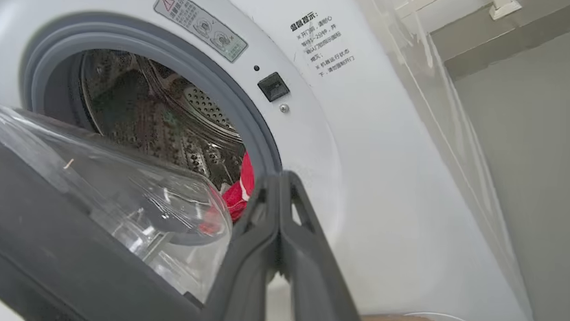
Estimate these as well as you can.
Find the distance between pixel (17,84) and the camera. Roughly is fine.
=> roughly 381 millimetres
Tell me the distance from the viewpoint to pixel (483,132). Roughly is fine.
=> roughly 798 millimetres
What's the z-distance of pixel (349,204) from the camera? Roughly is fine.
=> roughly 340 millimetres
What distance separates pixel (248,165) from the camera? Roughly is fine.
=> roughly 439 millimetres
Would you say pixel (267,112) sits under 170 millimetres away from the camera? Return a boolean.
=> false
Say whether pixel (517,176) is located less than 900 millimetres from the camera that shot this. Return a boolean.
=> true
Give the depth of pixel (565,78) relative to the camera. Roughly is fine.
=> roughly 778 millimetres
